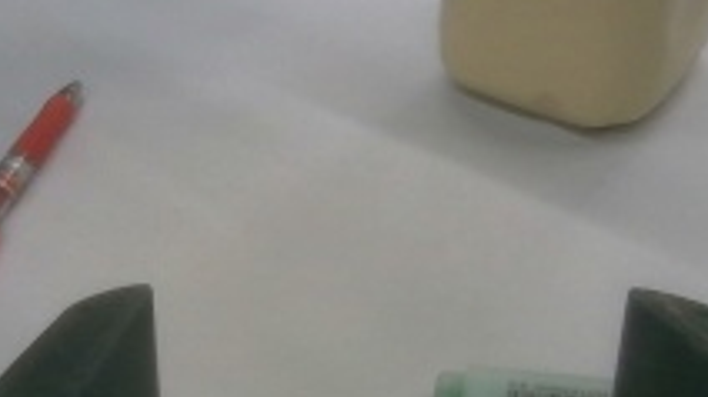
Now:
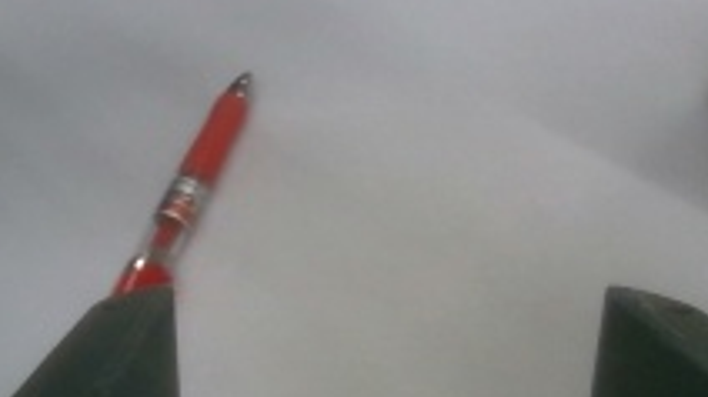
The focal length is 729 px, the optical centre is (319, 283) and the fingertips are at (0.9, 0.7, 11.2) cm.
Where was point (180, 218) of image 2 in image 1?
[8, 188]
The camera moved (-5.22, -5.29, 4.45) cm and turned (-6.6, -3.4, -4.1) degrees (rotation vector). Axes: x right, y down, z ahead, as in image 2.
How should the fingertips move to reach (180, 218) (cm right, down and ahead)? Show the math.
In image 1: (8, 188)
Lens distortion: small
With the camera's turn undone = (8, 188) rotated by (6.6, 3.4, 4.1) degrees = (62, 83)
Shift in y = 83 - 218 = -135 px
Pixels from centre = 83 - 283 = -200 px
Depth = (focal length * move down - pixels from centre * move ahead) / shift = (729 * (-5.29) - (-200) * 4.45) / (-135) = (-3856.41 - (-890)) / (-135) = -2966.41 / (-135) = 22.0 cm
Right of the camera = (x - centre x) * depth / focal length = (180 - 319) * 22.0 / 729 = -4.2 cm
Down from the camera = (y - centre y) * depth / focal length = (218 - 283) * 22.0 / 729 = -2.0 cm
From the fingertips = (right, down, depth) - fingertips = (-4.2, -2.0, 22.0) - (0.9, 0.7, 11.2) = (-5.1, -2.7, 10.8) cm
Between the fingers? no
